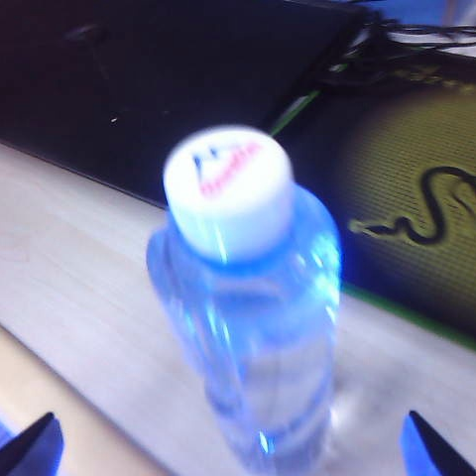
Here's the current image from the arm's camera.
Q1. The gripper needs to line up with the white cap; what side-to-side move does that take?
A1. Probably 0.2 cm to the left.

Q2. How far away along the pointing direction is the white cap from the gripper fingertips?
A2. Around 3.4 cm forward.

